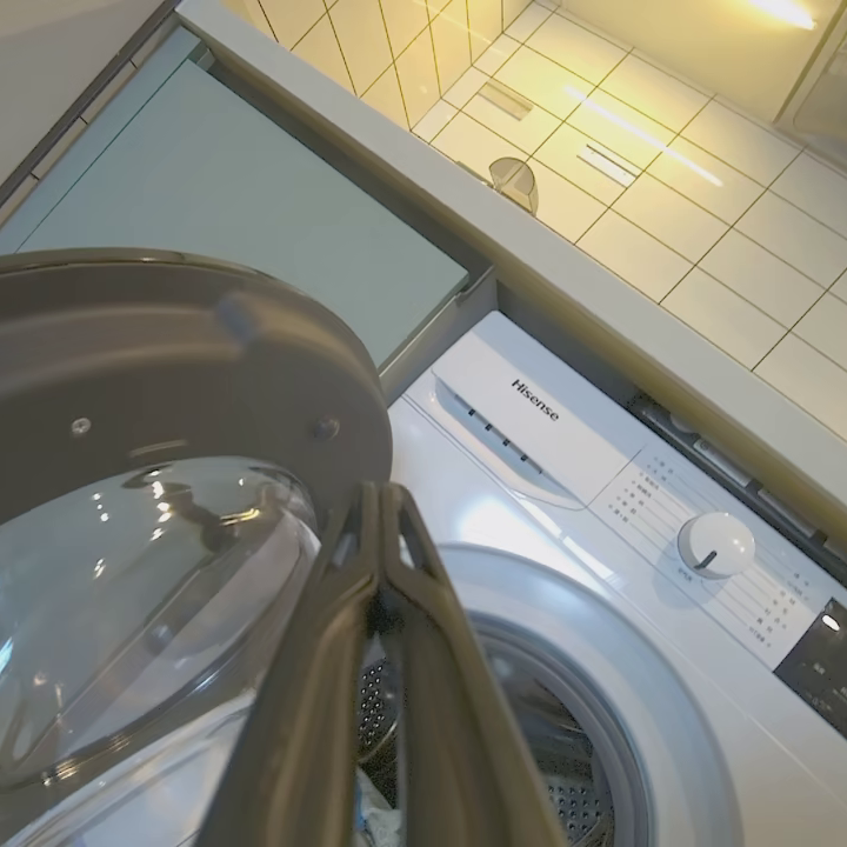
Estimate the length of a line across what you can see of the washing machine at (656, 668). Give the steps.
True size ≈ 23.0 cm
Endpoints: (593, 742), (775, 532)
Size in the image = sqrt((775 - 593)^2 + (742 - 532)^2) = 278 px
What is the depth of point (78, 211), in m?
0.717
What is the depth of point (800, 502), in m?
0.466
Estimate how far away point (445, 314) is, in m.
0.576
